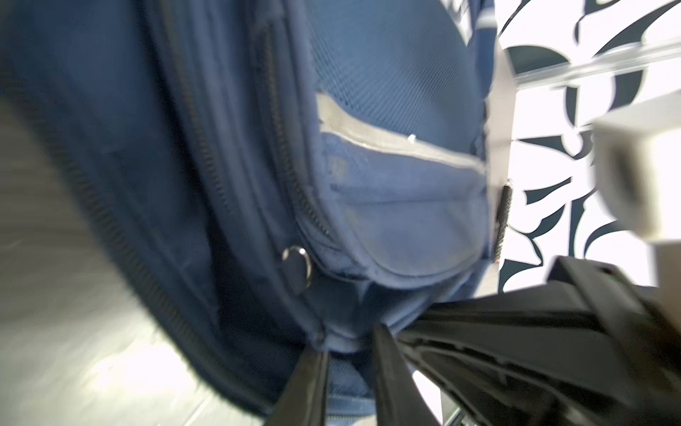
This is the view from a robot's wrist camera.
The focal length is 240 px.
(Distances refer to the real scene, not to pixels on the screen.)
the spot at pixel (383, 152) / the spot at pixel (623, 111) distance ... 7.4 cm
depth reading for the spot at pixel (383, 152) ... 9.4 cm
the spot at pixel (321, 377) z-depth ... 6.9 cm
